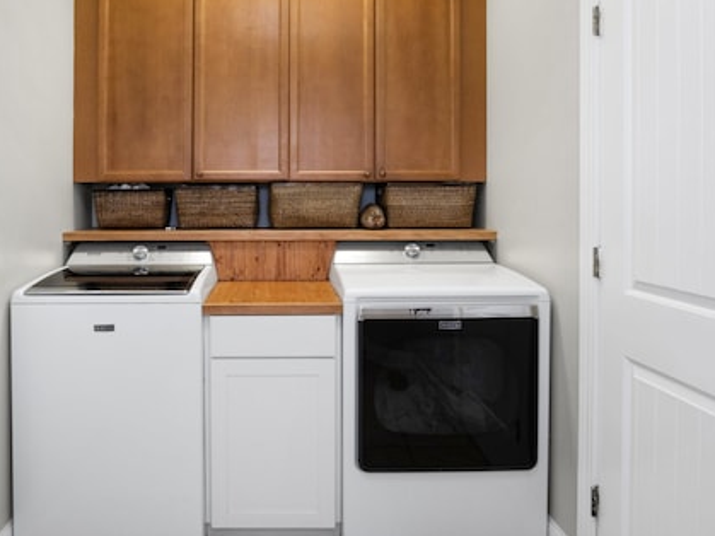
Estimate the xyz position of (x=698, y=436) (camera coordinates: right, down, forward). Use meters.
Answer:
(0.75, 0.37, 1.44)

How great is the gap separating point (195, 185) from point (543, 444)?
1795mm

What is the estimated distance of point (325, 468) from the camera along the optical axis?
215 cm

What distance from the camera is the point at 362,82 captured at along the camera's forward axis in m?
2.74

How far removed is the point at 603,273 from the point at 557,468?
0.74m

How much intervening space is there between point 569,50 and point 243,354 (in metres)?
1.42

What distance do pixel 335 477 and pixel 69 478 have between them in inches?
34.8

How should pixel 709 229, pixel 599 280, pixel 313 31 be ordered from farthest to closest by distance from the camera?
pixel 313 31 → pixel 599 280 → pixel 709 229

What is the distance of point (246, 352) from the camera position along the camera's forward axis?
212 cm

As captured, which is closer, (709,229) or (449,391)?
(709,229)

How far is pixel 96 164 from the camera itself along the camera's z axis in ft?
8.72

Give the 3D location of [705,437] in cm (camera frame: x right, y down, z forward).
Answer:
(76, 37, 142)

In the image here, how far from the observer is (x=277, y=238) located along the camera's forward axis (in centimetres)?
267

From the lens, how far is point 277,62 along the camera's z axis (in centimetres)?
271

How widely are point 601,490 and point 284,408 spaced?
100 cm

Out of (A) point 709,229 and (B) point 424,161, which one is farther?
(B) point 424,161

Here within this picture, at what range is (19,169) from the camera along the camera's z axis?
2.07m

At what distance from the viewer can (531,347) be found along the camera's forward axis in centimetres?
214

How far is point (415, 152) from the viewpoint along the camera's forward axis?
2.77 meters

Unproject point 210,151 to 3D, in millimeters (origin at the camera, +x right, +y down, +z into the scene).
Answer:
(-637, -505, 2702)

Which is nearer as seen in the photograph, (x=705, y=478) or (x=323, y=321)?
(x=705, y=478)

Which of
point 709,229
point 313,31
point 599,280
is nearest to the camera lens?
point 709,229

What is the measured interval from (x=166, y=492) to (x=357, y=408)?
695 mm
